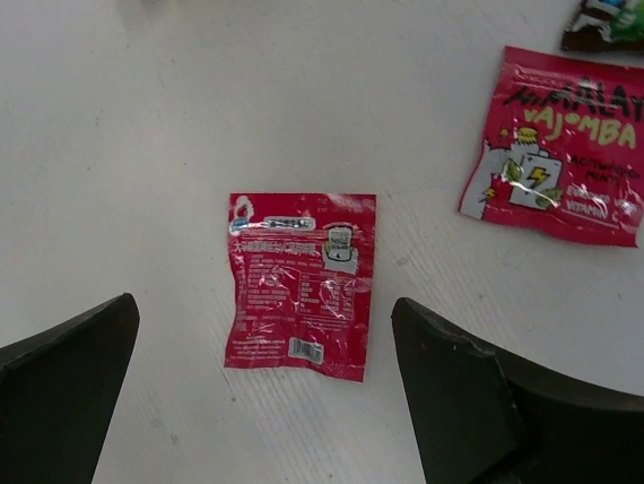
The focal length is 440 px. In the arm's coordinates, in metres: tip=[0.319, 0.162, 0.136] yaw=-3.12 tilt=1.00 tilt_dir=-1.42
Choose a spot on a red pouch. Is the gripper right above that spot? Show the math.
Red pouch: at (301, 247)
Where the gripper would land: (310, 306)
Offset right in the image ~ -0.006 m
Offset up in the image ~ 0.035 m
Image right, in the arm's axes = (cos(yaw), sin(yaw)) = (cos(-3.12), sin(-3.12)) = (-1.000, -0.022)
Image up, in the arm's axes = (-sin(yaw), cos(yaw)) = (0.022, -1.000)
Move = offset right * image right + offset up * image up = -0.006 * (-1.000, -0.022) + 0.035 * (0.022, -1.000) = (0.007, -0.035) m
Goal = tip + move = (0.319, 0.162) + (0.007, -0.035) = (0.326, 0.127) m
Length of the move = sqrt(0.007**2 + (-0.035)**2) = 0.036 m
Lined up (within 0.02 m)? 0.036 >= 0.02, so no
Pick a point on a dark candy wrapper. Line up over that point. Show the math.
Dark candy wrapper: at (607, 23)
Where the gripper would land: (310, 306)
Offset right in the image ~ 0.158 m
Offset up in the image ~ 0.150 m
Image right, in the arm's axes = (cos(yaw), sin(yaw)) = (cos(-3.12), sin(-3.12)) = (-1.000, -0.022)
Image up, in the arm's axes = (-sin(yaw), cos(yaw)) = (0.022, -1.000)
Move = offset right * image right + offset up * image up = 0.158 * (-1.000, -0.022) + 0.150 * (0.022, -1.000) = (-0.155, -0.153) m
Goal = tip + move = (0.319, 0.162) + (-0.155, -0.153) = (0.164, 0.009) m
Length of the move = sqrt((-0.155)**2 + (-0.153)**2) = 0.218 m
Lined up before the move (within 0.02 m)? 0.218 >= 0.02, so no
